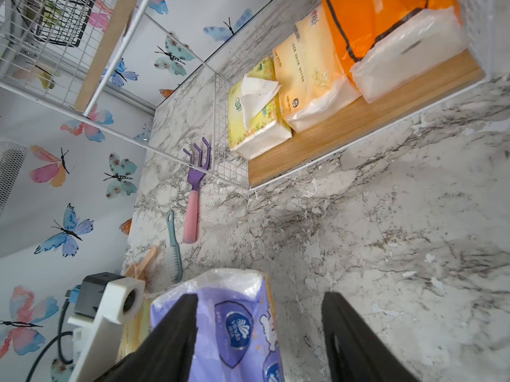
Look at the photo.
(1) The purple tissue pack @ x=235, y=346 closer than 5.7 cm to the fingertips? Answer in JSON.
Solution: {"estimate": false}
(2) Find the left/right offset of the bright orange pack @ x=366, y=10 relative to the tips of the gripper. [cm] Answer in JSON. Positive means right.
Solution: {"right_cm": 10.4}
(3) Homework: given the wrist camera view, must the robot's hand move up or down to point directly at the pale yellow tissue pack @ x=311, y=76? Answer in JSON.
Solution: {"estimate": "up"}
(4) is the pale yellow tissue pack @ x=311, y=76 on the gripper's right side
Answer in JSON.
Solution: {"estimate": true}
